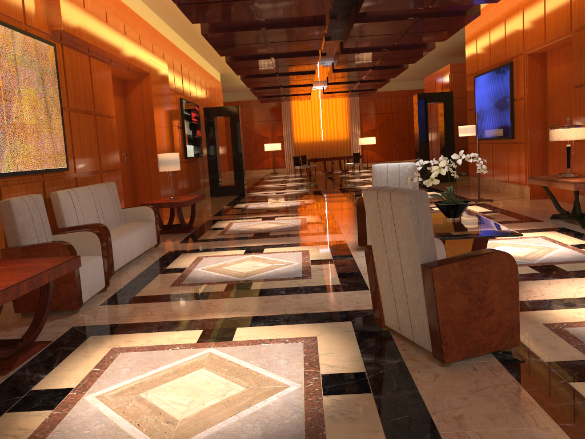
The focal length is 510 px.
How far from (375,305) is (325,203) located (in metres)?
7.66

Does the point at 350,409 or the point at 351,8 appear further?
the point at 351,8

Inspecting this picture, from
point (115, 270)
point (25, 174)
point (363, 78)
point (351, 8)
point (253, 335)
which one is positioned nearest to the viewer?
point (253, 335)

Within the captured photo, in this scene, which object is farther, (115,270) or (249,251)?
(249,251)

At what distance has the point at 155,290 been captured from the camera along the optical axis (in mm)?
4696

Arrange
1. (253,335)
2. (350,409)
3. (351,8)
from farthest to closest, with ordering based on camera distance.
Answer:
1. (351,8)
2. (253,335)
3. (350,409)

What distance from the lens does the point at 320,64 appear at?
18259 mm

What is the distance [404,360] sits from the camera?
2.84 metres

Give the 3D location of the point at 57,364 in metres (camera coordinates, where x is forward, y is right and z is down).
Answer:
(3.10, -1.44, 1.01)

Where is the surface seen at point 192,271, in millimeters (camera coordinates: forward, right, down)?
(5366, -1063, 763)

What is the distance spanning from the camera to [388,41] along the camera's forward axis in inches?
411

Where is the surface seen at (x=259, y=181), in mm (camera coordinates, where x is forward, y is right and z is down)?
(19993, -1297, -701)

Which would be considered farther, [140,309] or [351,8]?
[351,8]

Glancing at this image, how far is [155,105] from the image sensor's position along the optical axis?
937 centimetres

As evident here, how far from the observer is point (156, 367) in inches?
117

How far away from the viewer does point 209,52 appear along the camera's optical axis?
49.1 feet

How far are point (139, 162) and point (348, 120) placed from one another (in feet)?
56.9

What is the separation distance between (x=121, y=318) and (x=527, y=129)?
8024 millimetres

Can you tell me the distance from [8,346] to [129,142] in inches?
257

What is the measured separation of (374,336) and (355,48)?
932 cm

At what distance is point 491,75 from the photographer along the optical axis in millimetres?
10575

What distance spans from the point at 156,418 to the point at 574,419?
186 centimetres

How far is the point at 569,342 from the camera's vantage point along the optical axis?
9.66 ft
